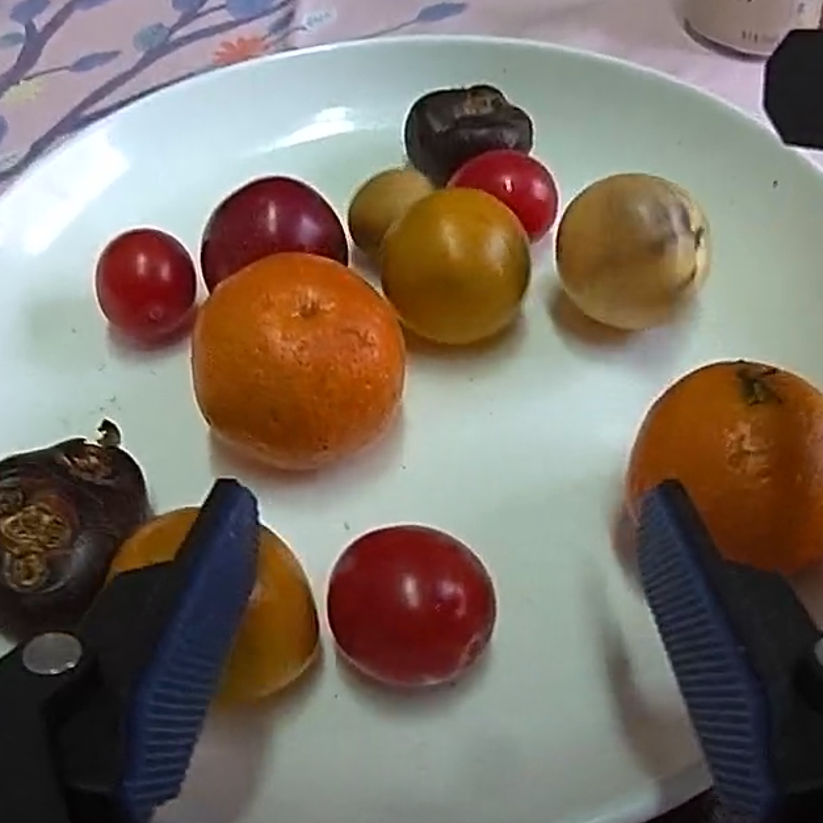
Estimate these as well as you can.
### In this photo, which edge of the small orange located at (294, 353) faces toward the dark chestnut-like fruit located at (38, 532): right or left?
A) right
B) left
B

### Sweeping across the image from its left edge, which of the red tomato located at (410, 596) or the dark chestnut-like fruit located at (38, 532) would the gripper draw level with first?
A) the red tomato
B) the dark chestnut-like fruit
B

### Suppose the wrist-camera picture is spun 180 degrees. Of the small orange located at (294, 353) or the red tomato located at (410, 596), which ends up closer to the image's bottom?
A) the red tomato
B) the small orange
B

